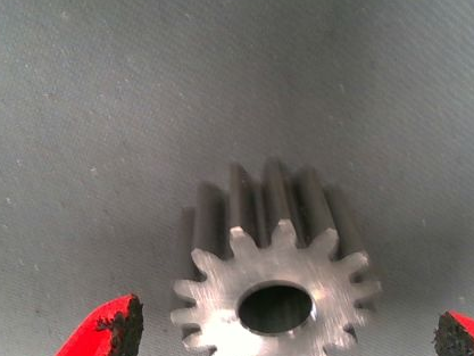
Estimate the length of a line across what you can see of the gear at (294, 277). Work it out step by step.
Actual size ≈ 3.4 cm
Edge pixels: (192, 250), (372, 298)
Size in pixels = √((372 − 192)² + (298 − 250)²) = 186 px
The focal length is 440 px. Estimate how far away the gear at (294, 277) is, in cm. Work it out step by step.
Distance from the camera = focal length × actual size ÷ size in pixels = 440 × 3.4 ÷ 186 = 8.0 cm
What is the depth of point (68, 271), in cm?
10.8
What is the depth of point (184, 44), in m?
0.081
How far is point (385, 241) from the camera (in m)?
0.109
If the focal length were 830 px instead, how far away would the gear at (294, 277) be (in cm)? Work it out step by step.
Distance from the camera = focal length × actual size ÷ size in pixels = 830 × 3.4 ÷ 186 = 15.2 cm
